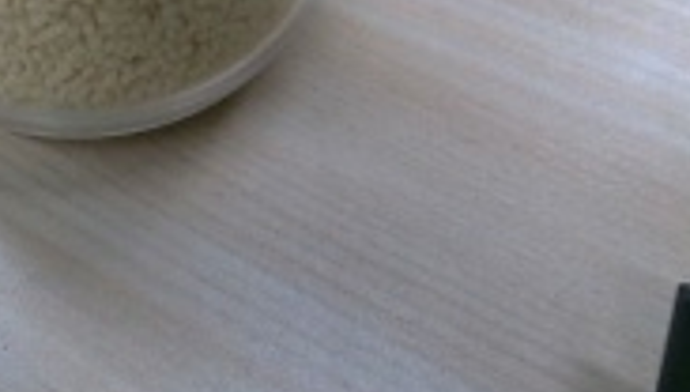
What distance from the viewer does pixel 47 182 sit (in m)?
0.140

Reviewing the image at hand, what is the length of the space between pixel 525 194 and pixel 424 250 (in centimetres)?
2.2

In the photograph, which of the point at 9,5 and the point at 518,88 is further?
the point at 518,88

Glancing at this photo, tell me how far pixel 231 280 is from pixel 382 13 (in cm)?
6.6

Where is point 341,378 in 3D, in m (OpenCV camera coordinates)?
(-0.001, 0.029, 0.130)

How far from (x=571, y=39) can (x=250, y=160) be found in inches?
2.68

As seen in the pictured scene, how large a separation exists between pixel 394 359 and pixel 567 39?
7.6 cm

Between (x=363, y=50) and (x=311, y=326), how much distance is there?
0.059m

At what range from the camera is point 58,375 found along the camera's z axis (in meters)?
0.122

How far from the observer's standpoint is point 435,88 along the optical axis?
0.533ft

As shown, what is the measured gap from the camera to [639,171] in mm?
159

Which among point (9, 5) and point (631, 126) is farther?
point (631, 126)

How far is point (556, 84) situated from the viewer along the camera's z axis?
0.167 meters

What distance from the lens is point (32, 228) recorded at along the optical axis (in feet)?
0.443

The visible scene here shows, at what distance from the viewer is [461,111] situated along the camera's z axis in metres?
0.160

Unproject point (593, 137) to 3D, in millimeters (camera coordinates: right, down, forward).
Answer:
(44, -10, 161)

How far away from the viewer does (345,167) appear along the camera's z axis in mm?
150

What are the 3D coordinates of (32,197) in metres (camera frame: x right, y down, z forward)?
(-0.055, 0.000, 0.138)

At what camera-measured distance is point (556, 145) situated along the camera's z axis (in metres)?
0.159

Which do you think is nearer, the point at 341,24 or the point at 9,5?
the point at 9,5
